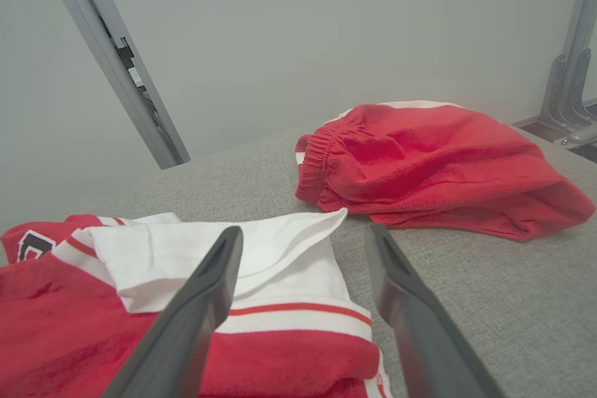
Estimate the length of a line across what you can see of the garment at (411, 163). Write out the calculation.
True size ~ 20.6 cm
Edge pixels: (295, 152), (568, 180)
Size in pixels = sqrt((568 - 295)**2 + (180 - 152)**2) = 274 px
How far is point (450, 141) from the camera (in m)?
0.242
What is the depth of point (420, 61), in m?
0.650
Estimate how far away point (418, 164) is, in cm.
19.3
